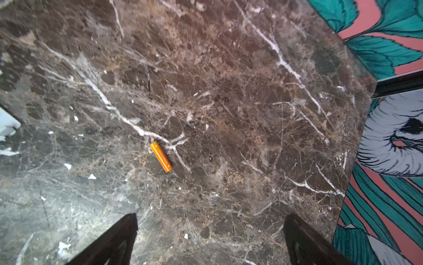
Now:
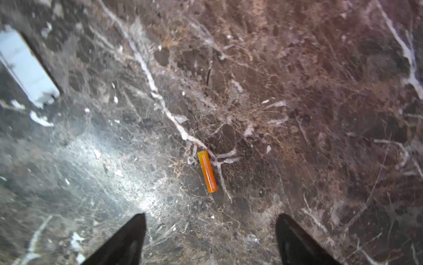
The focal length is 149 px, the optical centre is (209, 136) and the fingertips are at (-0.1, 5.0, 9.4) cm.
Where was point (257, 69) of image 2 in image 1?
[183, 73]
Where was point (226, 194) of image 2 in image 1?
[185, 167]
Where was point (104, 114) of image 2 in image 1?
[68, 132]
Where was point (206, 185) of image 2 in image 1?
[163, 167]
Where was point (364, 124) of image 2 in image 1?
[263, 95]
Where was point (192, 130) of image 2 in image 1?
[146, 127]
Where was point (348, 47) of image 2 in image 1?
[239, 49]
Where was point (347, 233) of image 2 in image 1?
[276, 169]
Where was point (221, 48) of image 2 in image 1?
[154, 64]
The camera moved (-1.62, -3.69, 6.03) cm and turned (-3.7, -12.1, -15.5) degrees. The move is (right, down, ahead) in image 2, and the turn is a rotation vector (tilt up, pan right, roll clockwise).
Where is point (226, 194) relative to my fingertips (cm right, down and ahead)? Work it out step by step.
Match in image 1: (185, 167)
Lens distortion: small
With the camera's turn undone = (185, 167) rotated by (3.7, 12.1, 15.5) degrees = (210, 154)
Disparity in y = 154 - 194 = -40 px
Pixels from centre = 154 - 136 = 18 px
Depth = (focal length * move down - pixels from centre * move ahead) / disparity = (149 * (-3.69) - 18 * 6.03) / (-40) = (-549.81 - 108.54) / (-40) = -658.35 / (-40) = 16.5 cm
Right of the camera ≈ 1.9 cm
Down from the camera ≈ 6.0 cm
Offset = (right, down, depth) - fingertips = (1.9, 6.0, 16.5) - (-0.1, 5.0, 9.4) = (2.0, 1.0, 7.1) cm
Between the fingers? no
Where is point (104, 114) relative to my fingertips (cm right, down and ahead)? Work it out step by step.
Match in image 1: (68, 132)
Lens distortion: small
With the camera's turn undone = (68, 132) rotated by (3.7, 12.1, 15.5) degrees = (123, 95)
Disparity in x = 123 - 104 = 19 px
Pixels from centre = 123 - 209 = -86 px
Depth = (focal length * move right - pixels from centre * move ahead) / disparity = (149 * (-1.62) - (-86) * 6.03) / 19 = (-241.38 - (-518.58)) / 19 = 277.2 / 19 = 14.6 cm
Right of the camera = (x - centre x) * depth / focal length = (104 - 209) * 14.6 / 149 = -10.3 cm
Down from the camera = (y - centre y) * depth / focal length = (114 - 136) * 14.6 / 149 = -2.2 cm
Offset = (right, down, depth) - fingertips = (-10.3, -2.2, 14.6) - (-0.1, 5.0, 9.4) = (-10.2, -7.2, 5.2) cm
Between the fingers? no
